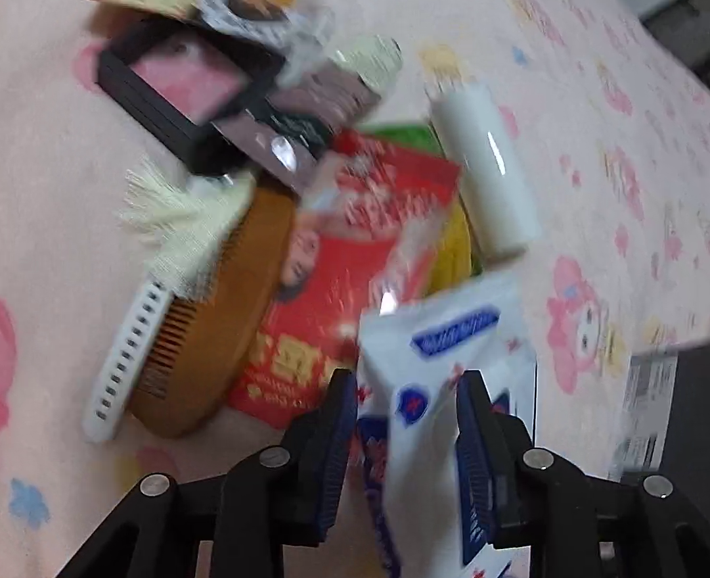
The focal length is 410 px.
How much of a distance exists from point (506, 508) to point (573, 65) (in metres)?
0.442

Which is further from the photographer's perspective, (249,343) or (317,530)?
(249,343)

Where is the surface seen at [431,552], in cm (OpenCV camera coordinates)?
(2.6, 10.1, 12.9)

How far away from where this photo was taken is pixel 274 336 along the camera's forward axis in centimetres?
13.9

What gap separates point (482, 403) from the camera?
99mm

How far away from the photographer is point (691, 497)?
171mm

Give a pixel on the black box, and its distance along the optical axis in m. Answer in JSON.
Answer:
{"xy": [695, 429], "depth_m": 0.198}

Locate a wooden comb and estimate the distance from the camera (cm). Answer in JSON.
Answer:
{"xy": [210, 323], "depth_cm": 13.4}

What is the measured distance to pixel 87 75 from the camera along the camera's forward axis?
0.129 metres

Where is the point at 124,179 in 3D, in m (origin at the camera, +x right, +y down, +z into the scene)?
(-0.092, -0.042, 0.136)

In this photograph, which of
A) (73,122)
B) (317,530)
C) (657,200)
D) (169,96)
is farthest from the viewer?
(657,200)

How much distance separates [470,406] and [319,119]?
129 millimetres

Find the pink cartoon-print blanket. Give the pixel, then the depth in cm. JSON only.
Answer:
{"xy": [637, 68], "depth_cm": 51.9}

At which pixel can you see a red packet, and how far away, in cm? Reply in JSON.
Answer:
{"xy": [328, 312], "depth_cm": 14.3}

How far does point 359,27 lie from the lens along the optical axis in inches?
8.26

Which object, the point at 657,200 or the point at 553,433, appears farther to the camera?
the point at 657,200

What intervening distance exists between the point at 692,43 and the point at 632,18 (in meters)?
0.971

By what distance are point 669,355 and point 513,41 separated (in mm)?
301

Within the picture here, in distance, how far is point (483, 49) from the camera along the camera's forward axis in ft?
0.854

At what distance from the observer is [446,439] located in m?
0.125

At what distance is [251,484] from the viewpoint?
0.071 m

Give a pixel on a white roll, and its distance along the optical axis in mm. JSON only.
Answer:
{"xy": [488, 180], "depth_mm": 202}
